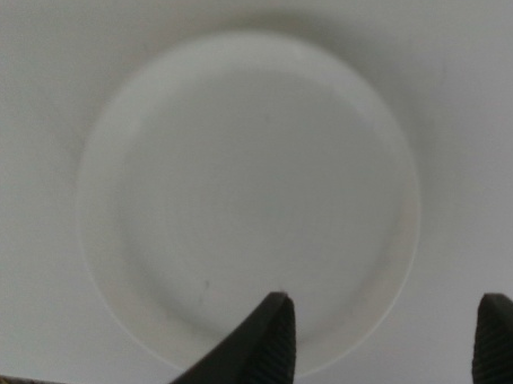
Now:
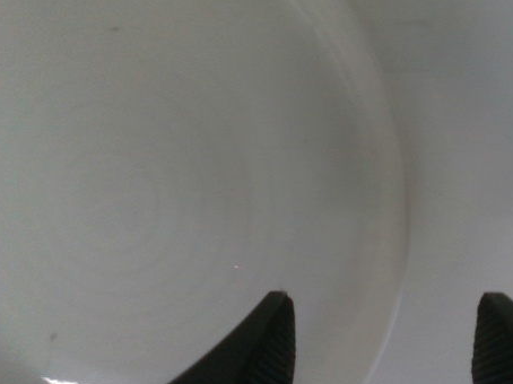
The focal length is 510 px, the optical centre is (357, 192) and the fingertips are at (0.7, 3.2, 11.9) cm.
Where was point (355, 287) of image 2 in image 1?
[386, 265]
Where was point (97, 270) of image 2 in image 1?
[239, 243]
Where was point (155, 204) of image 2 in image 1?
[278, 205]
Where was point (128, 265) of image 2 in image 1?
[257, 241]
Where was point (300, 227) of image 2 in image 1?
[358, 227]
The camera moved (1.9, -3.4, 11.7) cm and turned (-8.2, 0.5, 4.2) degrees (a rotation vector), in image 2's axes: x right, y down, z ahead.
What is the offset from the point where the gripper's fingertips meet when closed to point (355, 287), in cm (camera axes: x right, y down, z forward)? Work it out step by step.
Match in image 1: (386, 265)
Lens distortion: small
Without the rotation = (386, 265) rotated by (8.2, -0.5, -4.2) degrees = (384, 189)
Shift in y = 189 − 287 = -98 px
Pixels from centre = 189 − 192 = -3 px
Depth = (focal length × move down − pixels from centre × move ahead) / shift = (510 × (-3.4) − (-3) × 11.7) / (-98) = (-1734 − (-35.1)) / (-98) = -1698.9 / (-98) = 17.3 cm
Right of the camera = (x − centre x) × depth / focal length = (355 − 357) × 17.3 / 510 = -0.1 cm
Down from the camera = (y − centre y) × depth / focal length = (287 − 192) × 17.3 / 510 = 3.2 cm
Offset = (right, down, depth) − fingertips = (-0.1, 3.2, 17.3) − (0.7, 3.2, 11.9) = (-0.8, 0.0, 5.4) cm
Between the fingers? no
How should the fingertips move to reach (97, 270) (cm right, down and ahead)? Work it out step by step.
Match in image 1: (239, 243)
Lens distortion: small
Without the rotation = (239, 243) rotated by (8.2, -0.5, -4.2) degrees = (236, 179)
Shift in x = 236 − 97 = 139 px
Pixels from centre = 236 − 357 = -121 px
Depth = (focal length × move right − pixels from centre × move ahead) / shift = (510 × 1.9 − (-121) × 11.7) / 139 = (969 − (-1415.7)) / 139 = 2384.7 / 139 = 17.2 cm
Right of the camera = (x − centre x) × depth / focal length = (97 − 357) × 17.2 / 510 = -8.8 cm
Down from the camera = (y − centre y) × depth / focal length = (270 − 192) × 17.2 / 510 = 2.6 cm
Offset = (right, down, depth) − fingertips = (-8.8, 2.6, 17.2) − (0.7, 3.2, 11.9) = (-9.5, -0.6, 5.3) cm
Between the fingers? no
